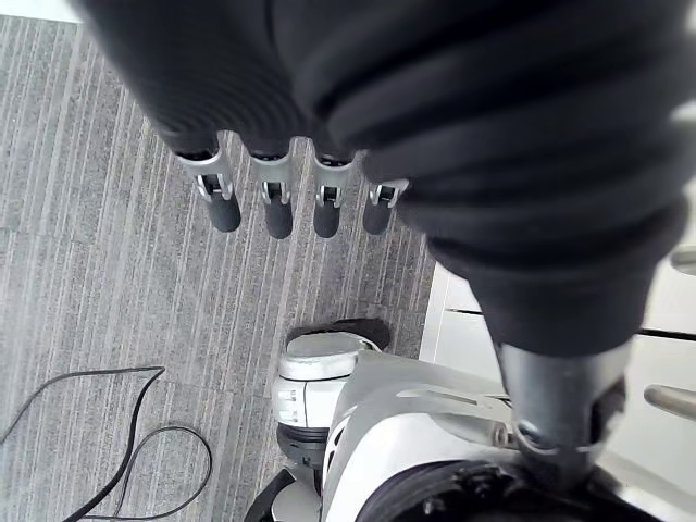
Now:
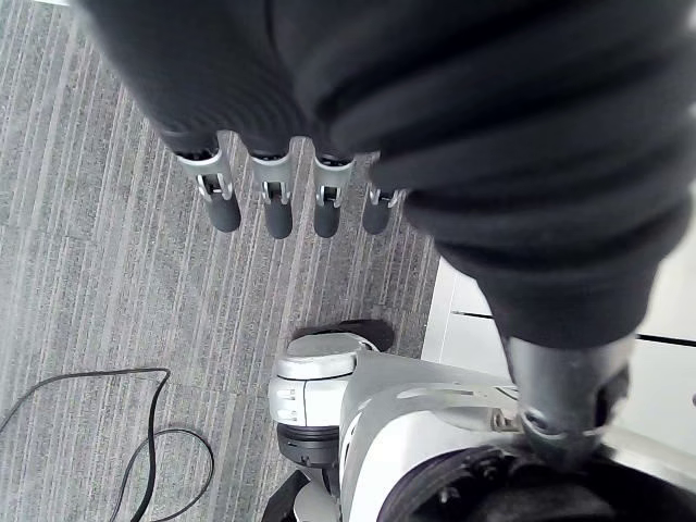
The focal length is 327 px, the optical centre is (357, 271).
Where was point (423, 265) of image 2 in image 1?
[419, 263]
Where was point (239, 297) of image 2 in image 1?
[235, 297]
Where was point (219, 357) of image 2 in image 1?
[216, 356]
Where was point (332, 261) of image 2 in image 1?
[326, 260]
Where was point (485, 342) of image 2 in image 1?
[480, 340]
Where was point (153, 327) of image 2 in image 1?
[153, 327]
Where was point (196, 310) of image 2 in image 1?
[193, 310]
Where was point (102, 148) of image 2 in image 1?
[104, 155]
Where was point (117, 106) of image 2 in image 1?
[118, 114]
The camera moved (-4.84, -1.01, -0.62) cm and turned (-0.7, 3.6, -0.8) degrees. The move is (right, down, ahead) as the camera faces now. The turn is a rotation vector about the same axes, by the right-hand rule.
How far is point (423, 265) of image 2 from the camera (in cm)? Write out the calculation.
In image 1: (419, 263)
Lens distortion: small
Without the rotation = (419, 263) rotated by (0.7, -3.6, 0.8) degrees = (398, 260)
Parallax in x = 398 - 423 = -25 px
Pixels from centre = 398 - 357 = 41 px
Depth = (focal length * move right - pixels from centre * move ahead) / parallax = (327 * (-4.84) - 41 * (-0.62)) / (-25) = (-1582.68 - (-25.42)) / (-25) = -1557.26 / (-25) = 62.3 cm
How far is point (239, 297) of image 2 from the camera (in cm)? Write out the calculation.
In image 1: (235, 297)
Lens distortion: small
Without the rotation = (235, 297) rotated by (0.7, -3.6, 0.8) degrees = (211, 292)
Parallax in x = 211 - 239 = -28 px
Pixels from centre = 211 - 357 = -146 px
Depth = (focal length * move right - pixels from centre * move ahead) / parallax = (327 * (-4.84) - (-146) * (-0.62)) / (-28) = (-1582.68 - 90.52) / (-28) = -1673.2 / (-28) = 59.8 cm
